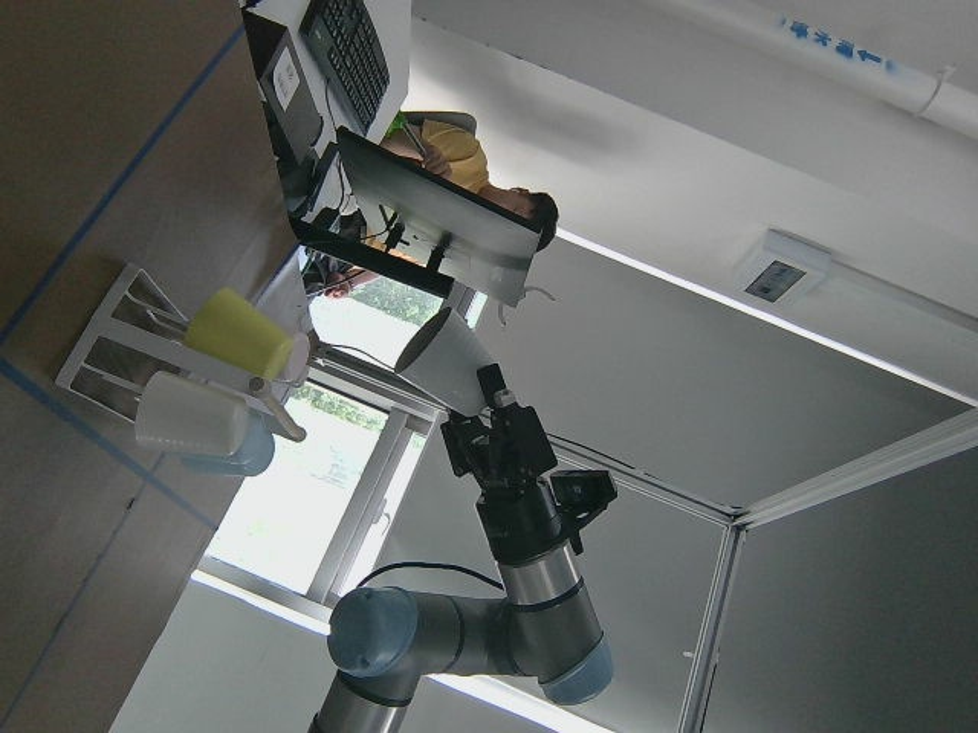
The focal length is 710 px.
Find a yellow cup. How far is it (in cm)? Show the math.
Location: (229, 329)
Edges: (197, 313), (289, 351)
Apparent span = sqrt((289 - 197)^2 + (351 - 313)^2) = 100 px
Real span: about 9.1 cm
Distance from the camera = focal length * real span / apparent span = 710 * 9.1 / 100 = 64.6 cm
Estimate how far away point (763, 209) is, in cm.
242.8
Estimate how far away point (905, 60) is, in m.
2.283
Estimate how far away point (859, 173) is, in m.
2.221
